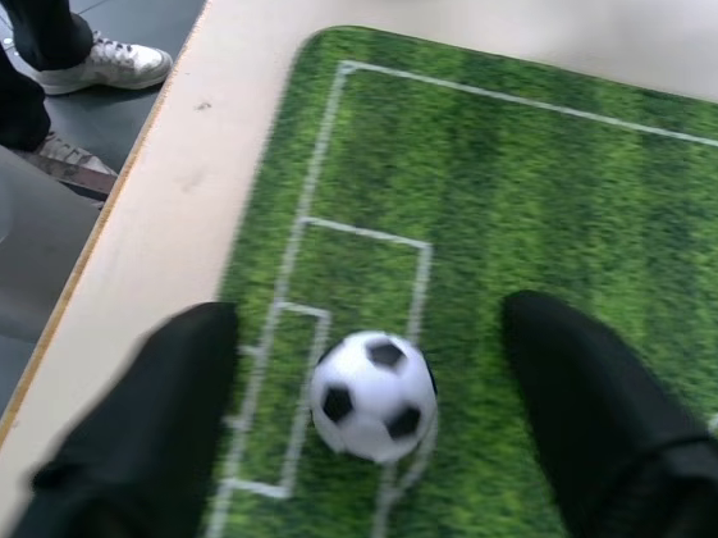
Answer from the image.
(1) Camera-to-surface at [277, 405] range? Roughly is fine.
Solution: roughly 10 centimeters
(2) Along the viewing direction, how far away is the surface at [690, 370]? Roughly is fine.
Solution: roughly 12 centimeters
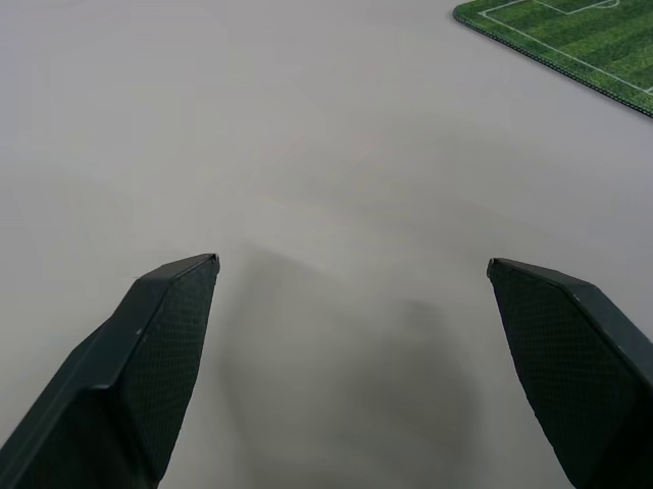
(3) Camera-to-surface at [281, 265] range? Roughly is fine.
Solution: roughly 12 centimeters
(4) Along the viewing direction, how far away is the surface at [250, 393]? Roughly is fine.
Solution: roughly 10 centimeters
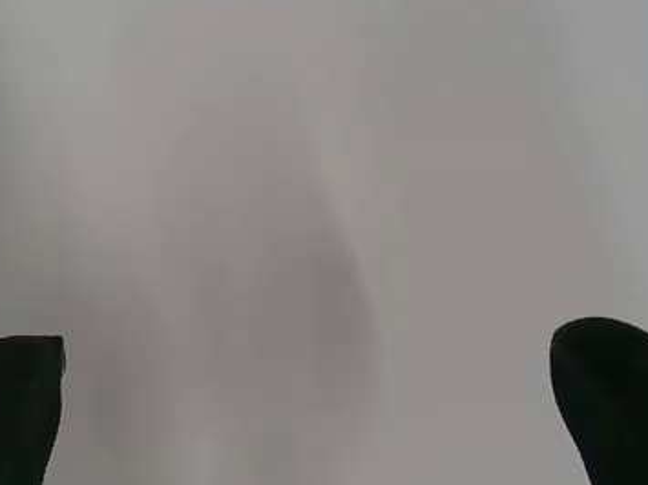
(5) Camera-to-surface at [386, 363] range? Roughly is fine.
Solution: roughly 16 centimeters
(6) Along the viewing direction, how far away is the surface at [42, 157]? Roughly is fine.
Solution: roughly 15 centimeters
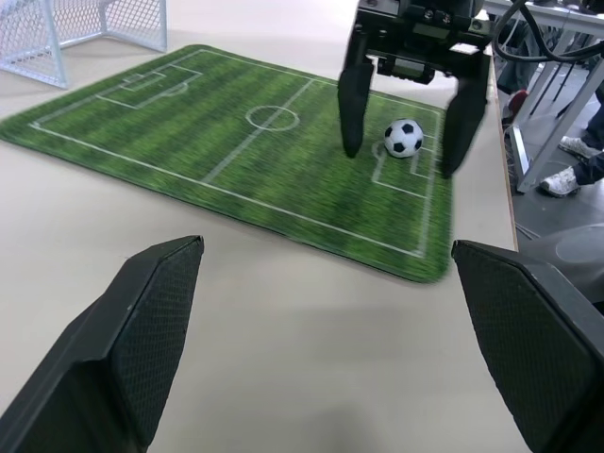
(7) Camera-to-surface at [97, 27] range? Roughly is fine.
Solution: roughly 33 centimeters
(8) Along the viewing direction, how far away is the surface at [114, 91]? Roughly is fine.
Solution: roughly 25 centimeters
